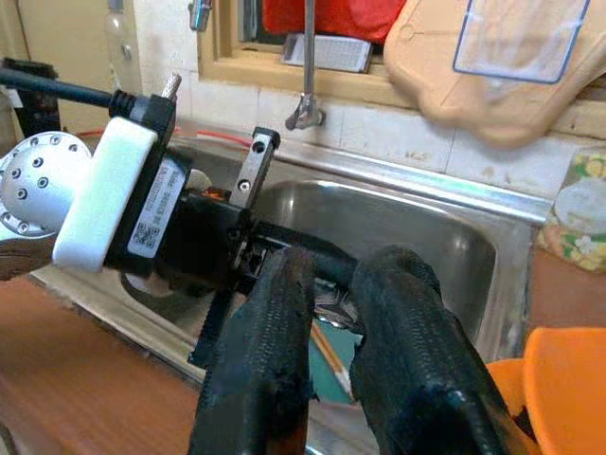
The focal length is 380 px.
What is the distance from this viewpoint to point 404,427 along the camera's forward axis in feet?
0.202

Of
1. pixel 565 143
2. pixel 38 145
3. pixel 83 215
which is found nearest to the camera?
pixel 83 215

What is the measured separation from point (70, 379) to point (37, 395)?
0.72 inches

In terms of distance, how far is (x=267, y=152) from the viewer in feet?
0.603

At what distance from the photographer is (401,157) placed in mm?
617

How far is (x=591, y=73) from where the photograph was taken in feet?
1.498

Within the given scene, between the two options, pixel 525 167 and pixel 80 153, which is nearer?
pixel 80 153

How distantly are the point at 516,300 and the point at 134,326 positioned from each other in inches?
12.99

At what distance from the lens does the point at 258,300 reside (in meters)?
0.073

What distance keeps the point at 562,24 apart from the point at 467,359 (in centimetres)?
51.8

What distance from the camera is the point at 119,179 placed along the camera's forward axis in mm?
112

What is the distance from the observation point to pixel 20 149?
17.4cm

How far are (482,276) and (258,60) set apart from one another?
0.576m

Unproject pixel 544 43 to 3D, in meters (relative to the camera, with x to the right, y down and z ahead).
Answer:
(0.285, -0.210, 0.439)

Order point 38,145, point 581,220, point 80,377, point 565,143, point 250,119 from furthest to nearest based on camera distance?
point 250,119 → point 565,143 → point 581,220 → point 80,377 → point 38,145

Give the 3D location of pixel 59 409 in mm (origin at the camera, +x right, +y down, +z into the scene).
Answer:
(-145, 112, 228)

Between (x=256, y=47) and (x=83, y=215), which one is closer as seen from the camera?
(x=83, y=215)

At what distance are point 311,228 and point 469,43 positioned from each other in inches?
13.20

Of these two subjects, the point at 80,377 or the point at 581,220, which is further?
the point at 581,220

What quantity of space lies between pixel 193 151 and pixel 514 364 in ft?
2.115

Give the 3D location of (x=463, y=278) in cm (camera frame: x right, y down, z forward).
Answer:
(20.6, 7.0, 47.9)

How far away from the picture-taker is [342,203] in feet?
1.942

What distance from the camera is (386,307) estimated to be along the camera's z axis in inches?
2.95
